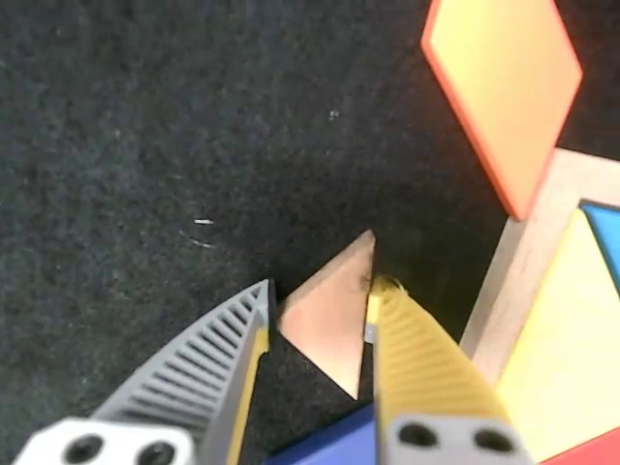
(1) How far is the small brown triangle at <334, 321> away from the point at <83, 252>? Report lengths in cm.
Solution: 6.7
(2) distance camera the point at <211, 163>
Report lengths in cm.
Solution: 10.7
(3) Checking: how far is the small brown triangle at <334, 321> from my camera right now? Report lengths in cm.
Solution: 11.5
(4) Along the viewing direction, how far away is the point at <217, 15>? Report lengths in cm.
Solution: 9.6
